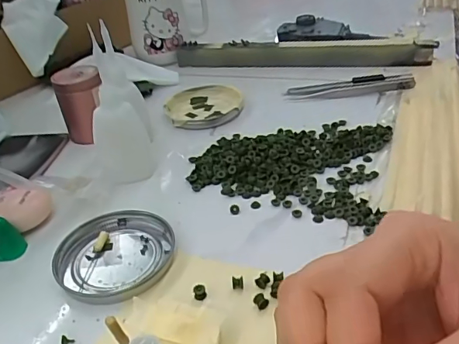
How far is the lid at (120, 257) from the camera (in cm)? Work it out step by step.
Edges: (52, 257), (174, 256)
Actual size parallel to the image plane ≈ 8.2 cm
Apparent size = √((174 - 52)² + (257 - 256)²) = 122 px
Focal length ≈ 480 px
Depth = focal length · actual size / apparent size = 480 · 8.2 / 122 = 32.3 cm
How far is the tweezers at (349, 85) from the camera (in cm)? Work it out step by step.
Edges: (284, 95), (414, 78)
Actual size parallel to the image plane ≈ 13.5 cm
Apparent size = √((414 - 284)² + (95 - 78)²) = 131 px
Depth = focal length · actual size / apparent size = 480 · 13.5 / 131 = 49.5 cm
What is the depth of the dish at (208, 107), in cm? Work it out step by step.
Edges: (164, 112), (243, 100)
Actual size parallel to the image plane ≈ 8.3 cm
Apparent size = √((243 - 164)² + (112 - 100)²) = 80 px
Depth = focal length · actual size / apparent size = 480 · 8.3 / 80 = 49.8 cm
